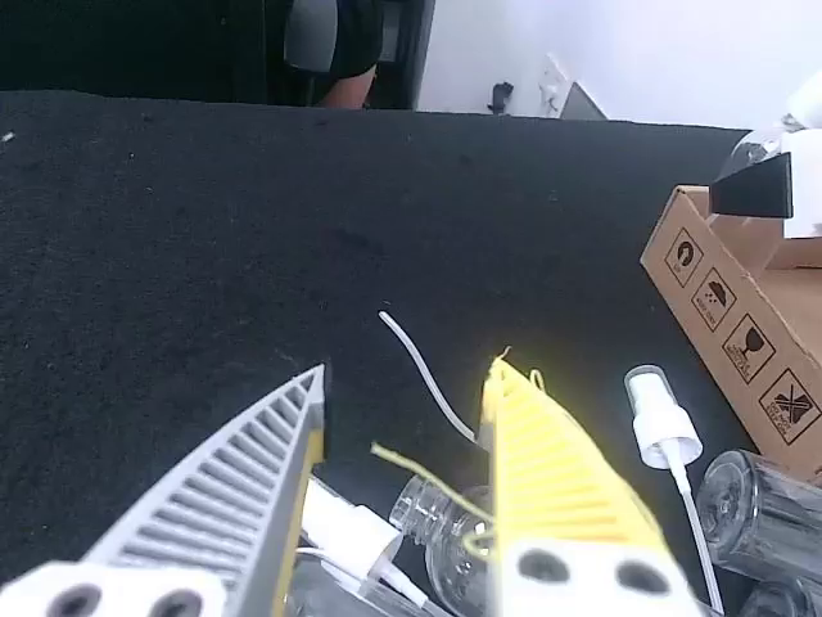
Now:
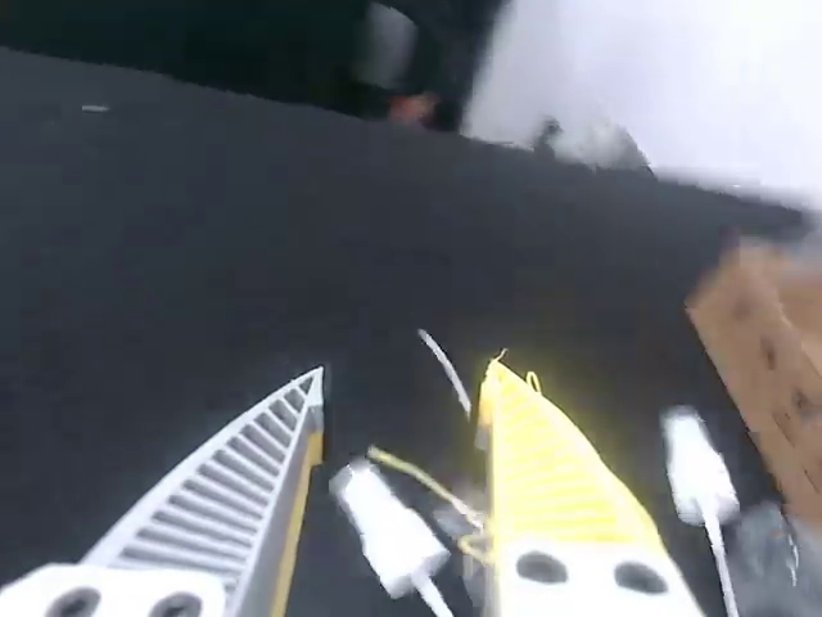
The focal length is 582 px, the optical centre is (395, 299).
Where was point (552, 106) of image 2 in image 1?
[504, 67]
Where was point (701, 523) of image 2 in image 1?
[667, 468]
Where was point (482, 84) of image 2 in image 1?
[429, 54]
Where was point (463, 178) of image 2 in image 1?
[404, 156]
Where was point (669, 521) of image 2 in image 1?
[636, 473]
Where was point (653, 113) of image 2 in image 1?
[600, 63]
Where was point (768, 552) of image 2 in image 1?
[733, 492]
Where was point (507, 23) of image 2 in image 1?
out of view
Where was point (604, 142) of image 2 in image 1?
[556, 98]
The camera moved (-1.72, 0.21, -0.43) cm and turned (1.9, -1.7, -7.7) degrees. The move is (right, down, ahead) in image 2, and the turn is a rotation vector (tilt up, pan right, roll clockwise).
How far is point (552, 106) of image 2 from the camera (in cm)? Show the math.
In image 1: (504, 67)
Lens distortion: small
Without the rotation = (504, 67) rotated by (-1.9, 1.7, 7.7) degrees = (549, 105)
Shift in x = 549 - 552 = -3 px, too small to triangulate
Depth by eye ≈ 186.8 cm
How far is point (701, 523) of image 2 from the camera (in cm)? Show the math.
In image 1: (667, 468)
Lens distortion: small
Without the rotation = (667, 468) rotated by (-1.9, 1.7, 7.7) degrees = (664, 529)
Shift in x = 664 - 701 = -37 px
Pixels from centre = 664 - 395 = 269 px
Depth = (focal length * move right - pixels from centre * move ahead) / shift = (582 * (-1.72) - 269 * (-0.43)) / (-37) = (-1001.04 - (-115.67)) / (-37) = -885.37 / (-37) = 23.9 cm
